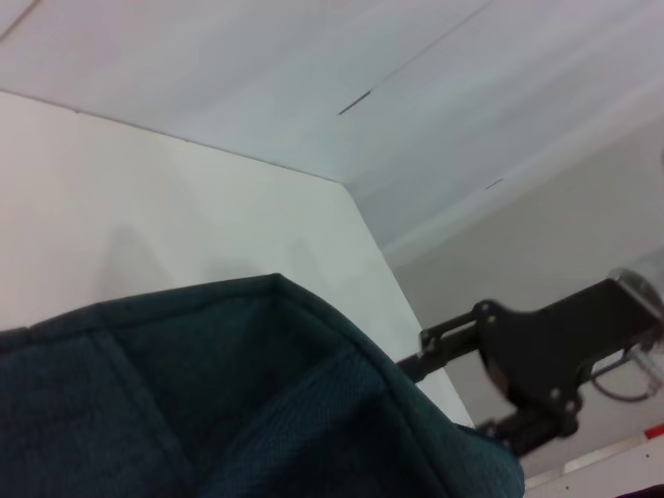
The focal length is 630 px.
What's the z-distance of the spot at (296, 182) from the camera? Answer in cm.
approximately 79.0 cm
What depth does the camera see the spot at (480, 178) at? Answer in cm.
approximately 122.3 cm
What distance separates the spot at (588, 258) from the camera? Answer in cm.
approximately 149.6 cm
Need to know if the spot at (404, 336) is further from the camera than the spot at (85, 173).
yes
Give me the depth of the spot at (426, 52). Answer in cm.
approximately 66.1 cm
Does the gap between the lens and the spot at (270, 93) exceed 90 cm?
no
